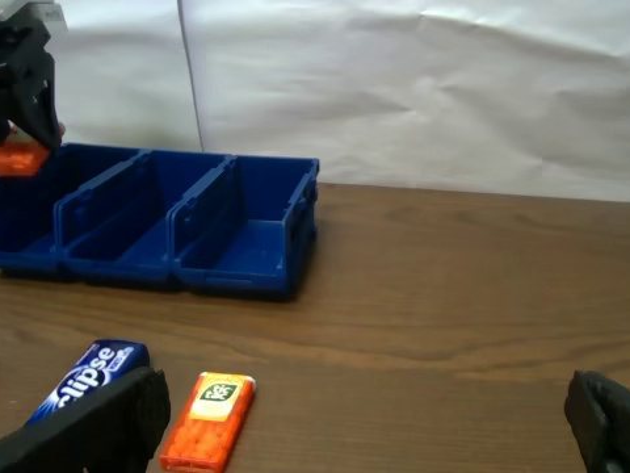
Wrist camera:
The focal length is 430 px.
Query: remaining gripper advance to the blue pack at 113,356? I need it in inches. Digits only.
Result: 5.6
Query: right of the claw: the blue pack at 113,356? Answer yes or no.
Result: no
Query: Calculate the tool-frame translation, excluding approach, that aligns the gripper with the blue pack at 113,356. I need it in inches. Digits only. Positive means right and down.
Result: (-7.0, 5.2)
